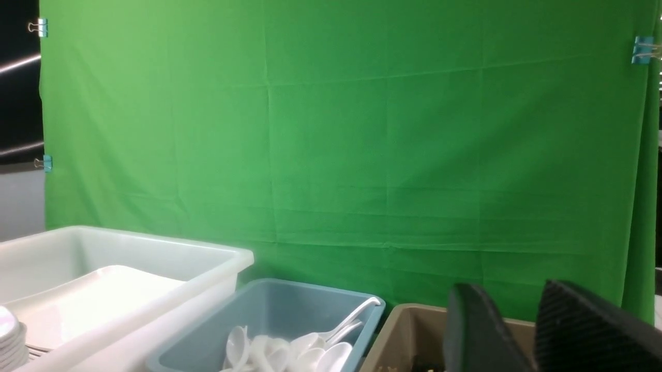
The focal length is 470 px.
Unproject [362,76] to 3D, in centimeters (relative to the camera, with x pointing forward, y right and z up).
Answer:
(68.4, 3.2, 17.3)

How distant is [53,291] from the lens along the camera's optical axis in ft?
2.376

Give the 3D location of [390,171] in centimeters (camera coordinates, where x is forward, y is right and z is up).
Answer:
(69.2, 7.4, 3.4)

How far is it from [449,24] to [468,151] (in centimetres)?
17.4

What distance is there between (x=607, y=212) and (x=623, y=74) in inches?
6.85

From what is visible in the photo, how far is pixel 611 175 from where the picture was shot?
0.602 metres

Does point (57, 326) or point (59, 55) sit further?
point (59, 55)

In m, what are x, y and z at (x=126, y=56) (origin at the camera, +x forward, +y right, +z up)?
(0.818, -0.372, 0.240)

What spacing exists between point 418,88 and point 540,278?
1.027 feet

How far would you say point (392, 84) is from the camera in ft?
2.205

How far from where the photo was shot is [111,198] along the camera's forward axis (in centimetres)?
87.3

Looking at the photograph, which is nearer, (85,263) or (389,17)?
(389,17)

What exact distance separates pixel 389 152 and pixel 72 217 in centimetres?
63.5

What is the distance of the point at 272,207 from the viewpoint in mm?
766

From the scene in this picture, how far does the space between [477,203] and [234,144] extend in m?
0.396

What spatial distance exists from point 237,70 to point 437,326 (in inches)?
19.73

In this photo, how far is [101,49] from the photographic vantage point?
835mm

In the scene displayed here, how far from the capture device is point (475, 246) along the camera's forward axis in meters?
0.670

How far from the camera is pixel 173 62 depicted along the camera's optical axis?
78.8cm

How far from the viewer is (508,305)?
669 millimetres
